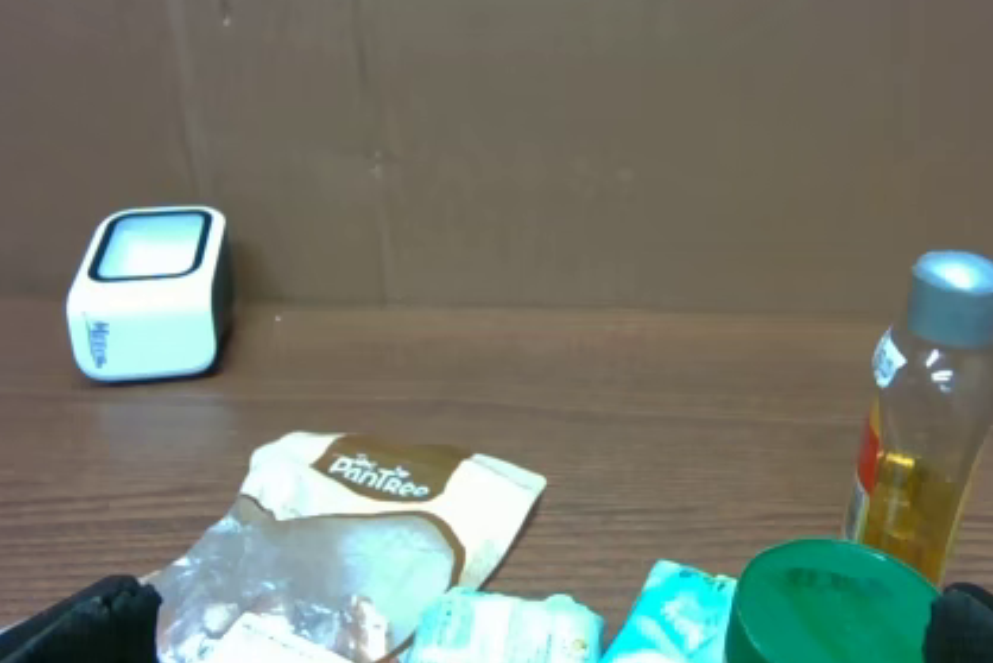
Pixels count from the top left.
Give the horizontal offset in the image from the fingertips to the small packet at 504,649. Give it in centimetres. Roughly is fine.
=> 2 centimetres to the left
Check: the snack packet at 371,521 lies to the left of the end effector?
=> Yes
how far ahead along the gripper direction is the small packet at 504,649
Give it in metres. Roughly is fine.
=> ~0.14 metres
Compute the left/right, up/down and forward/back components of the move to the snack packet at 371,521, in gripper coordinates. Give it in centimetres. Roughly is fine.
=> 9 centimetres to the left; 16 centimetres down; 22 centimetres forward
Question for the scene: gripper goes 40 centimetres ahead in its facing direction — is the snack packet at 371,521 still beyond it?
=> No
